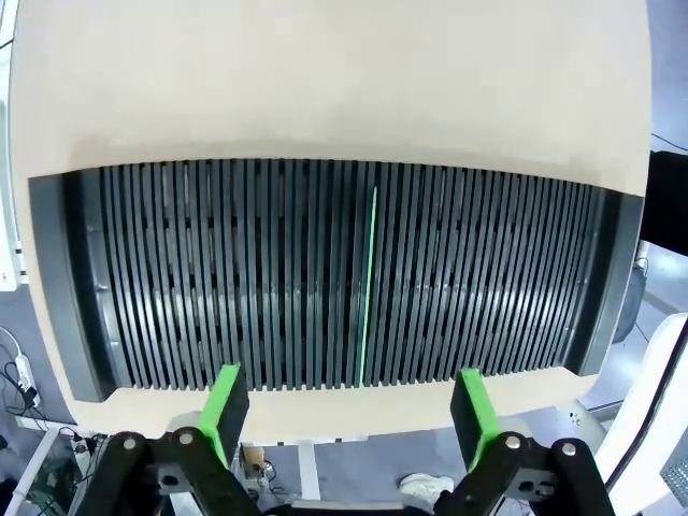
1. please estimate depth for the rack seen at 215,269
I need it in centimetres. Leave out the unit.
26.0
2. Range to pixel 54,237? I need it in centimetres. Leave out the unit.
21.1
3. Seen from the camera, which is farther off, pixel 670,291 or pixel 450,214?
pixel 670,291
4. Check if pixel 548,163 is closer to camera than pixel 197,226.
nope
5. Depth estimate for the standing BCB seen at 369,284, please. I need it in centimetres. Leave out the unit.
28.0
6. What's the distance from my viewpoint to pixel 473,248? I need it in centimetres. Leave out the unit.
28.4
7. What distance is pixel 101,371 from the camera at? I need it in centimetres. Leave out the unit.
25.5
